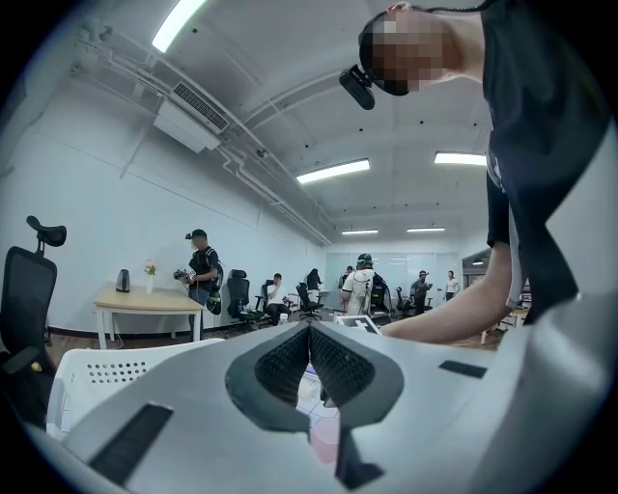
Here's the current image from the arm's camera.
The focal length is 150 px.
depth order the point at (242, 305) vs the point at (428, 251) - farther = point at (428, 251)
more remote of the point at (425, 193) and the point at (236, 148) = point at (425, 193)
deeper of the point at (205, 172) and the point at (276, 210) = point at (276, 210)
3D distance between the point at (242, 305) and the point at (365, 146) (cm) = 397
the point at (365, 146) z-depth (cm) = 242
